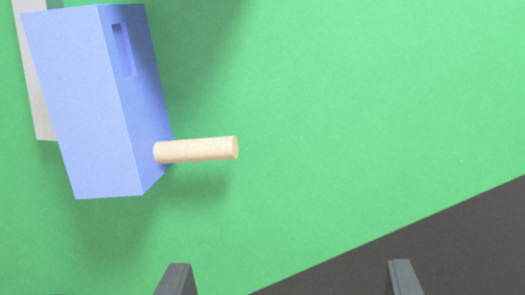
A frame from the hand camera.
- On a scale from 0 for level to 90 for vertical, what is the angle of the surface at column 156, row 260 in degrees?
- 0 deg.
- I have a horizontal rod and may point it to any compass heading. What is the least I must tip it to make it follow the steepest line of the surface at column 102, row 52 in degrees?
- 1 deg.
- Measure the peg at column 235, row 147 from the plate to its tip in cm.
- 5 cm.
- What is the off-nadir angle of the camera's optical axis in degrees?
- 22 deg.
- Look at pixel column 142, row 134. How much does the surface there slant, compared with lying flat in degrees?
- 90 deg.
